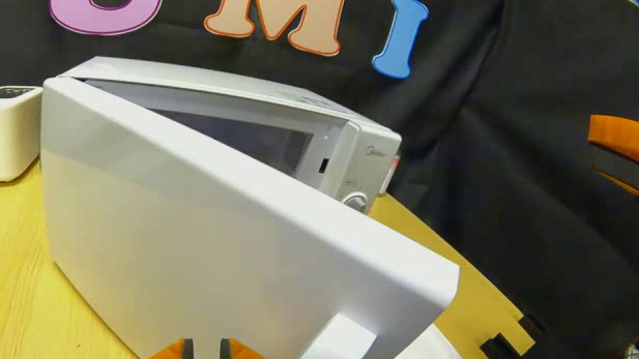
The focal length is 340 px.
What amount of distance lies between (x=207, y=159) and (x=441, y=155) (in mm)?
1124

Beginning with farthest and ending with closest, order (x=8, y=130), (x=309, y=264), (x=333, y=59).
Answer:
(x=333, y=59) → (x=8, y=130) → (x=309, y=264)

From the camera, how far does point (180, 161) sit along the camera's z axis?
0.151 meters

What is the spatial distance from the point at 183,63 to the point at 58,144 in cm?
51.4

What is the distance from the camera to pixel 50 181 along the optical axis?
227 millimetres

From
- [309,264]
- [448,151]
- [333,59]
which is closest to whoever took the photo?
[309,264]

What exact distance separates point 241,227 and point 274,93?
0.309 m

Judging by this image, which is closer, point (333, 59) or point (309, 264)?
point (309, 264)

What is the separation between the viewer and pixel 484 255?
118.8 cm

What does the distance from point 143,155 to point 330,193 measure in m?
0.288

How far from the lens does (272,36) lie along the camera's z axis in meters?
0.702

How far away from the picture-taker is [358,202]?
1.446ft

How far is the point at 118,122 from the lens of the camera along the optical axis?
0.167 metres

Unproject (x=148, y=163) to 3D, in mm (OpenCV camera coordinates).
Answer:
(-91, -11, 161)

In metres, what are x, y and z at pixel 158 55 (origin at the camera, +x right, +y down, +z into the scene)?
(-0.323, -0.316, 0.609)

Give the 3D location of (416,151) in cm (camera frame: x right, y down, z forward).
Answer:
(34.0, -10.9, 110.5)

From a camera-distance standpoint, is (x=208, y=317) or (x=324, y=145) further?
(x=324, y=145)

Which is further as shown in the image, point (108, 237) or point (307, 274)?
point (108, 237)

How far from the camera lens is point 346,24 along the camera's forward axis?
76.3 cm

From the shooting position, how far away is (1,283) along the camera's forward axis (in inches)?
8.21

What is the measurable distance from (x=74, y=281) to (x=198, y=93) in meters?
0.260

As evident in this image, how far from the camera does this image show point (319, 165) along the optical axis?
0.424 metres

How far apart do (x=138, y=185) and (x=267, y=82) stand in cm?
42.6
